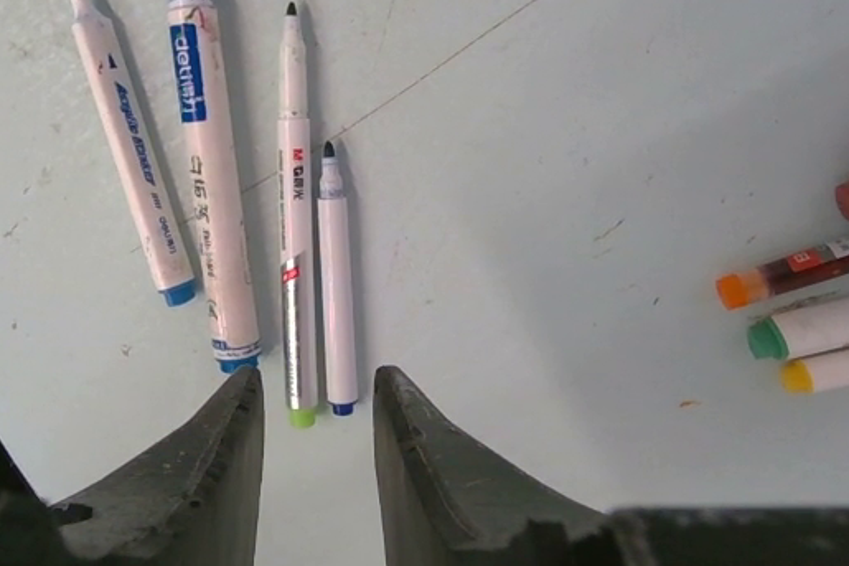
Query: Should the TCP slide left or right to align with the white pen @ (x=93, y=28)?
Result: left
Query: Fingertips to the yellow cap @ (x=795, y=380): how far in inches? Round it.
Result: 6 inches
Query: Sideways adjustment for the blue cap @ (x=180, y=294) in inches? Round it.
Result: left: 2 inches
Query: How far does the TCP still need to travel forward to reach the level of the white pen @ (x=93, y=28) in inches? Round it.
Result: 5 inches
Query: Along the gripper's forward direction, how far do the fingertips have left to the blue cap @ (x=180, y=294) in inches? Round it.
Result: 3 inches
